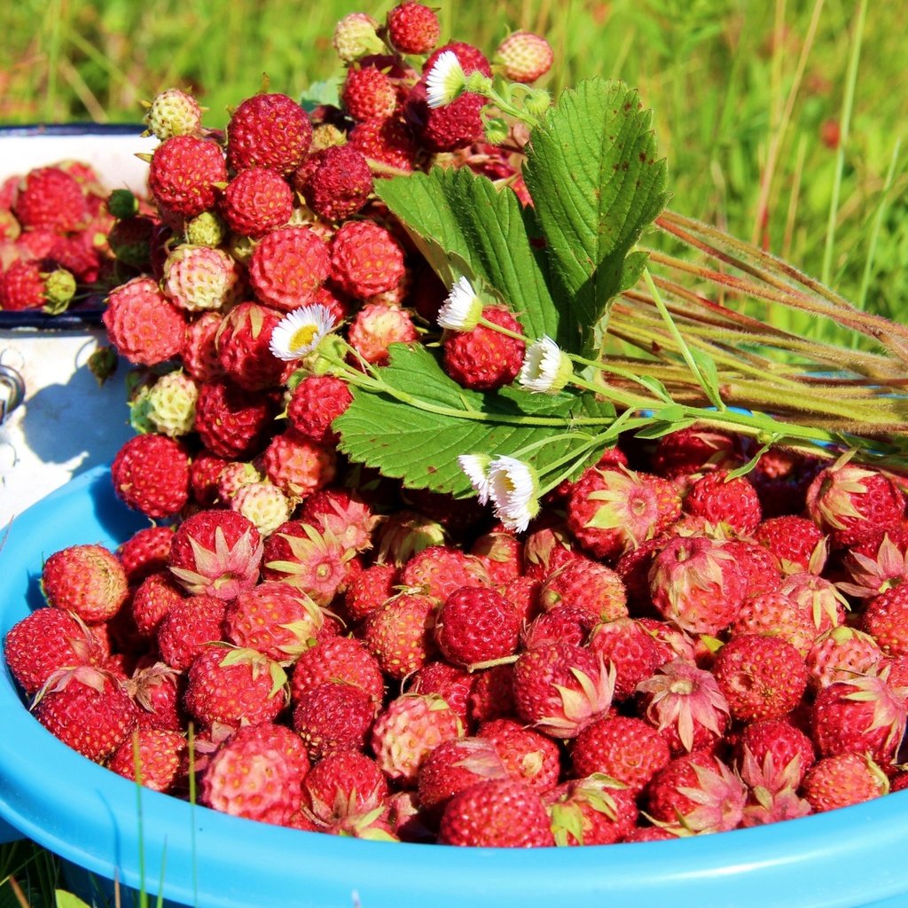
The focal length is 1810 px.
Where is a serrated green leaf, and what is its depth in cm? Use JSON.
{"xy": [460, 426], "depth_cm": 30.8}
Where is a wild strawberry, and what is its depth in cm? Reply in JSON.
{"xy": [496, 817], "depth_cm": 24.9}
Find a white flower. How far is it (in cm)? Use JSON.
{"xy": [513, 491], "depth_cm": 28.2}
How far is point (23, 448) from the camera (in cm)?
38.3
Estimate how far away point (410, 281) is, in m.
0.322
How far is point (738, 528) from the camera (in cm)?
31.7
